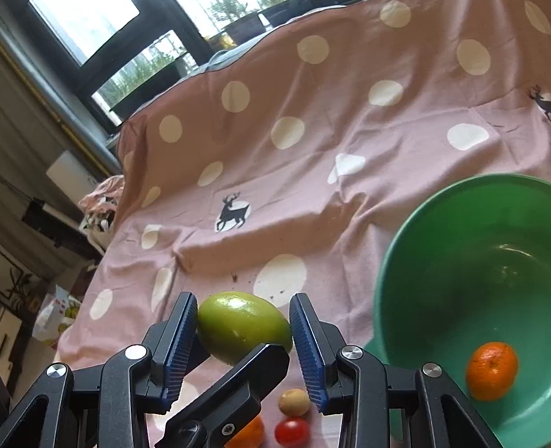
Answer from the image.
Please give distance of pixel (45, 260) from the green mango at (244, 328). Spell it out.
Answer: Two hundred thirty-eight centimetres
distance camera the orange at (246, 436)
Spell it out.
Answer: Seventeen centimetres
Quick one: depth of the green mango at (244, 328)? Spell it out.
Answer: Eleven centimetres
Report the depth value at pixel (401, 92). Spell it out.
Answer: Forty-one centimetres
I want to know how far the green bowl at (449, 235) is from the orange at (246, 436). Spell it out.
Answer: Twenty-four centimetres
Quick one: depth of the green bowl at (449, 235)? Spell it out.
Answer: Twenty-one centimetres
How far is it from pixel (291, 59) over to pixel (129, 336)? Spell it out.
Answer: Fifty-nine centimetres
